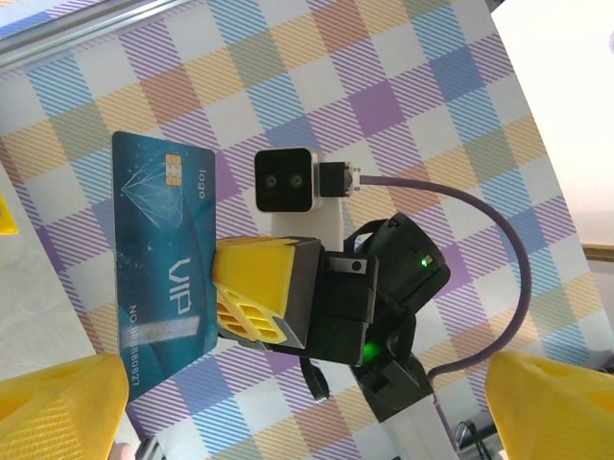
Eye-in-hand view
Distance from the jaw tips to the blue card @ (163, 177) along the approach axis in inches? Around 2.2 inches to go.
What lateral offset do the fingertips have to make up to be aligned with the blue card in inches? Estimate: 1.9 inches to the left.
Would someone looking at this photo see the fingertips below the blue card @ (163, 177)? Yes.
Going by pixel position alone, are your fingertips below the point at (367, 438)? No.
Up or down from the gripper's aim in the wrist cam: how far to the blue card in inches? Move 1.3 inches up.
